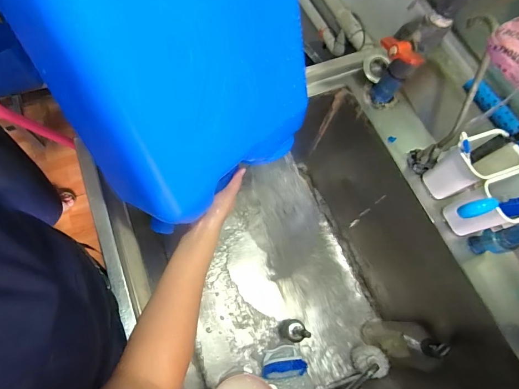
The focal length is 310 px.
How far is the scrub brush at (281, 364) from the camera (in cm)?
79.6
